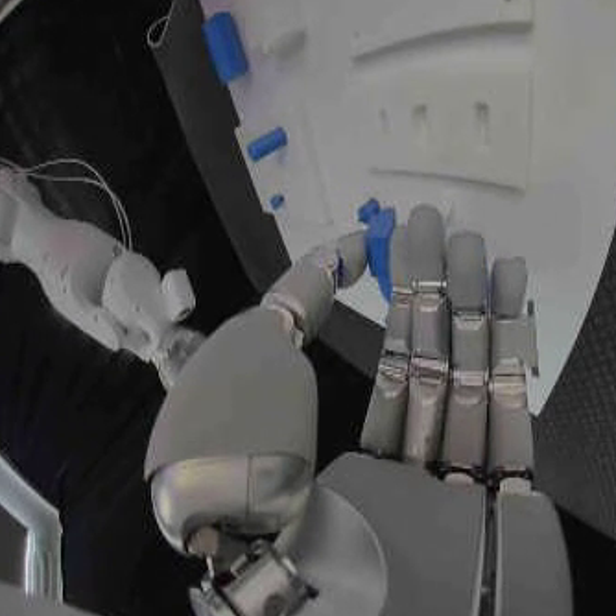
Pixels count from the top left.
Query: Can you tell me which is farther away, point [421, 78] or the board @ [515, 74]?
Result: Point [421, 78]
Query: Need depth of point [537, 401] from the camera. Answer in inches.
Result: 5.7 in
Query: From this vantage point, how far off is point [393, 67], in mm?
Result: 118 mm
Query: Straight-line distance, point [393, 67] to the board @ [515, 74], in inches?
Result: 2.9 in
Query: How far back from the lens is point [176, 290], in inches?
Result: 10.7 in
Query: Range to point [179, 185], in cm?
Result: 61.3 cm
